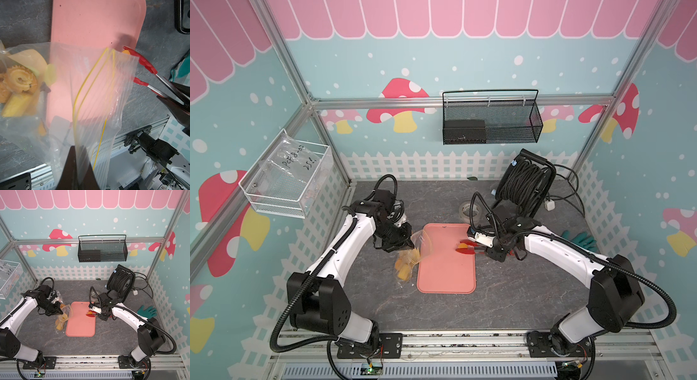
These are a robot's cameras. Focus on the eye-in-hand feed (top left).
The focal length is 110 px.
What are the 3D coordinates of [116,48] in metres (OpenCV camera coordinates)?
(0.052, -0.109, 0.273)

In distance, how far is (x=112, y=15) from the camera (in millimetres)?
229

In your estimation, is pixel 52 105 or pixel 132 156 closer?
pixel 52 105

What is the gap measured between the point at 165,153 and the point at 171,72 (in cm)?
31.2

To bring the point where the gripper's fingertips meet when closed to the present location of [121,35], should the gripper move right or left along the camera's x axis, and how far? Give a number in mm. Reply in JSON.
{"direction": "right", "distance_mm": 77}

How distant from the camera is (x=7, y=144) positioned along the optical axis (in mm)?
202

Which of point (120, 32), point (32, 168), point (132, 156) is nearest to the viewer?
point (120, 32)

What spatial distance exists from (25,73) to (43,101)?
0.222 ft

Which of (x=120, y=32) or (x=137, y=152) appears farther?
(x=137, y=152)

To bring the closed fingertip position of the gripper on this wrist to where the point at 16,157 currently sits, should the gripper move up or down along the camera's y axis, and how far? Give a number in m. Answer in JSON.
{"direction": "down", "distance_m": 0.091}

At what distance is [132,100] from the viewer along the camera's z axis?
42.7cm

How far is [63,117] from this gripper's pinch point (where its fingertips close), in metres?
0.171

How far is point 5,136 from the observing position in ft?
0.619

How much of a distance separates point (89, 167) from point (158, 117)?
0.703m

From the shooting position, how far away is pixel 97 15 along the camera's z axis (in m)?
0.208

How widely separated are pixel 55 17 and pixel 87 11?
0.064m

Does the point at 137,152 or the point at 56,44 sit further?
the point at 137,152

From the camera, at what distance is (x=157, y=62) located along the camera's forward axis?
422mm

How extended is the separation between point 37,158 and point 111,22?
0.358 m

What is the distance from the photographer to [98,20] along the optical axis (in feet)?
0.705

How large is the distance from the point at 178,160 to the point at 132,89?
31.8cm

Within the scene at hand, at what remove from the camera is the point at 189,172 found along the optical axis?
44.1 cm

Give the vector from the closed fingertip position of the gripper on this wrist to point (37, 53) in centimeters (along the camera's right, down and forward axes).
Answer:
(-8.0, -11.4, 6.7)

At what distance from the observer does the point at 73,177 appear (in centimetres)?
6.4

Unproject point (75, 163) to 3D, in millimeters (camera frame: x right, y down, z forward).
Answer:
(-14, 45, 74)

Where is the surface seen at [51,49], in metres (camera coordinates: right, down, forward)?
(-0.079, -0.077, 0.181)

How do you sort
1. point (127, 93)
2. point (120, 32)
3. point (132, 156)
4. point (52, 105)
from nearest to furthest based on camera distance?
1. point (52, 105)
2. point (120, 32)
3. point (127, 93)
4. point (132, 156)
